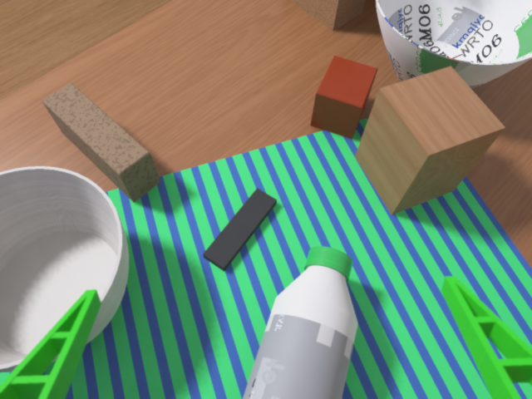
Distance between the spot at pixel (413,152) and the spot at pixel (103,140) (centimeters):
21.9
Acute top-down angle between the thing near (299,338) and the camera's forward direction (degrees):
16
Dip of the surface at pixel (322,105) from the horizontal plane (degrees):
90
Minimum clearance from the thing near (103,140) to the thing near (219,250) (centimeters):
6.9
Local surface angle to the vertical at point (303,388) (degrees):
83
